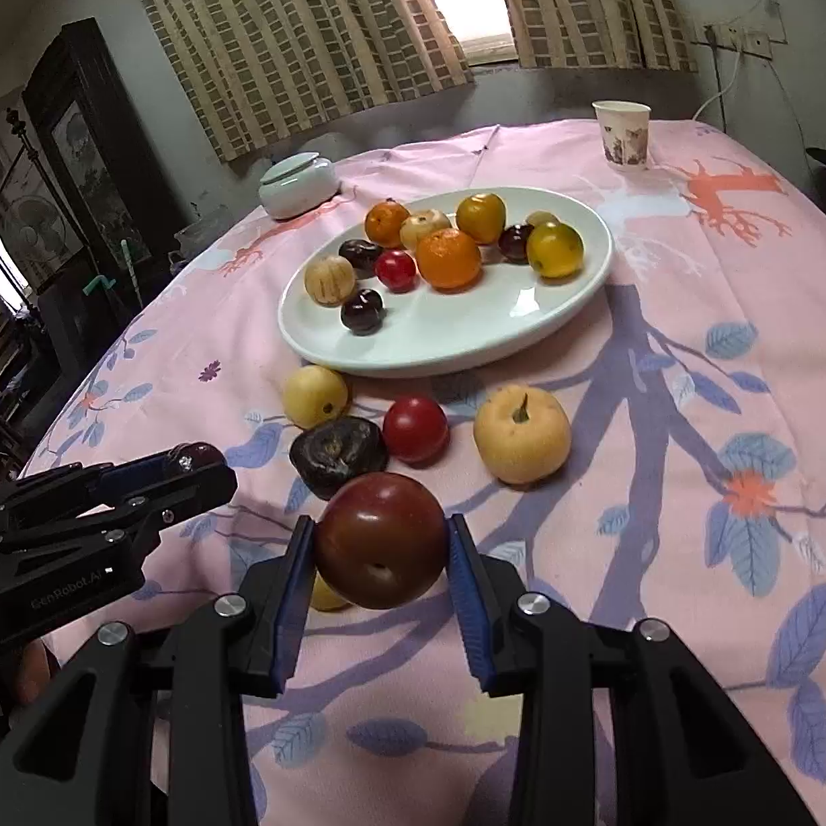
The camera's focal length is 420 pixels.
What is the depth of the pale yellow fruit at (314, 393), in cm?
25.5
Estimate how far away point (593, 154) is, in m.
0.42
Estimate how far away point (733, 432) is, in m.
0.14
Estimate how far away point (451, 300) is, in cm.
28.4
